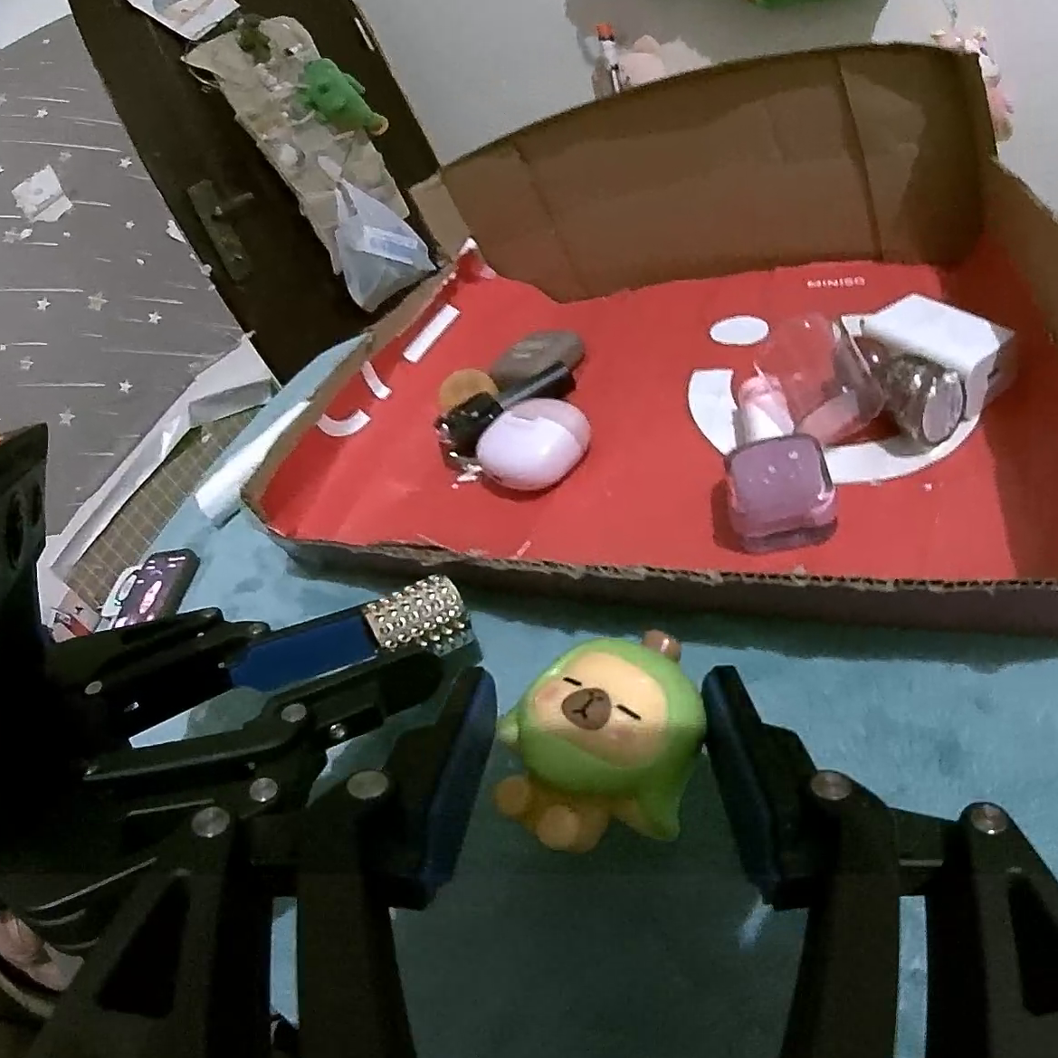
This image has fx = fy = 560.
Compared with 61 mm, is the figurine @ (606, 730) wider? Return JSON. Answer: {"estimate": false}
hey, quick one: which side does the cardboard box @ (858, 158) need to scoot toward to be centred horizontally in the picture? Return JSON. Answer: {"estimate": "left"}
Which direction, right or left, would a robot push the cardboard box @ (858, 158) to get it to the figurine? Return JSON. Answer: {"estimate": "left"}
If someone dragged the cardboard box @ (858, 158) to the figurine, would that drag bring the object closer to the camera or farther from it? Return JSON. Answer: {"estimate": "closer"}
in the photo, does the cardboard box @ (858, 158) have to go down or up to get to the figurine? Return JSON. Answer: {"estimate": "down"}
